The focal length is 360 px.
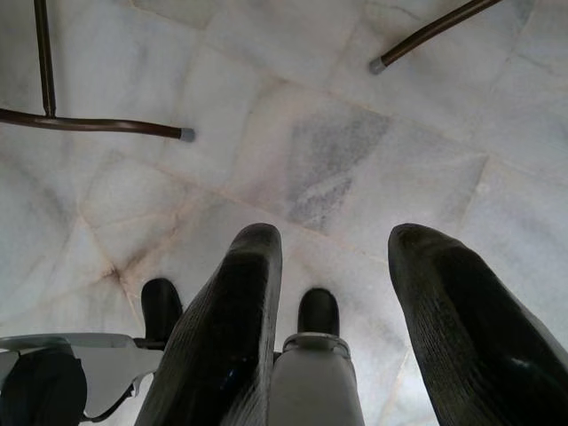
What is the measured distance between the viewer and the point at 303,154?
66.3 centimetres

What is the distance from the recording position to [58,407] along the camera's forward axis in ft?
1.020

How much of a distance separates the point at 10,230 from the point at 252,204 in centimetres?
50.0

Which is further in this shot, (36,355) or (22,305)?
(22,305)

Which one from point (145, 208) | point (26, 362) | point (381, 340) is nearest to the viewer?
point (26, 362)

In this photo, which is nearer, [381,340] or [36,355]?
[36,355]

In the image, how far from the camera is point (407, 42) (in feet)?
1.960

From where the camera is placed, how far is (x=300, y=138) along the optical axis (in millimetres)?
668

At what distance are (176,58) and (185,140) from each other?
176mm

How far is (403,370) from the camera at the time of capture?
60.4 centimetres

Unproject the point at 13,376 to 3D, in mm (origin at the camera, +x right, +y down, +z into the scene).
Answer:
(-226, 139, 295)

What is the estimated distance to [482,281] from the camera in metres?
0.065

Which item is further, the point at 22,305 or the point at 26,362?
the point at 22,305

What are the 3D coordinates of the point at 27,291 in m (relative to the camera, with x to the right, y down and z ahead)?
(-0.509, 0.161, 0.696)

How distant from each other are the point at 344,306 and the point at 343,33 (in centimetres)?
51.2

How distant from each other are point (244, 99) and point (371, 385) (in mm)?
568

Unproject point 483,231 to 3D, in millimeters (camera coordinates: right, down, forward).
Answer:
(344, 37, 616)

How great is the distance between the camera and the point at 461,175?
24.74 inches

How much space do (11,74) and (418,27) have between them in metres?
0.835

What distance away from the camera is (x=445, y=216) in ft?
2.046

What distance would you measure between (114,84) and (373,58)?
52.3 cm

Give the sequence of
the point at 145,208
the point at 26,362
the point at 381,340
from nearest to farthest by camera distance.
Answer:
1. the point at 26,362
2. the point at 381,340
3. the point at 145,208

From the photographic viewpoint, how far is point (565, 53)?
2.068 ft
